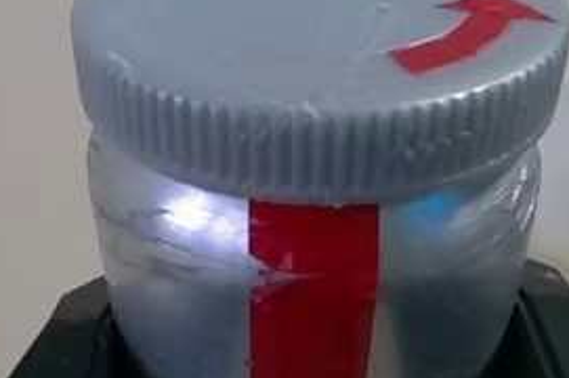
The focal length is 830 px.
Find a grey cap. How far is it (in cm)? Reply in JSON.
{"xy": [271, 57], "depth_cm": 7.3}
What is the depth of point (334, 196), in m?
0.07
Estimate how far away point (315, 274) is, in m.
0.07
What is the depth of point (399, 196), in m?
0.07
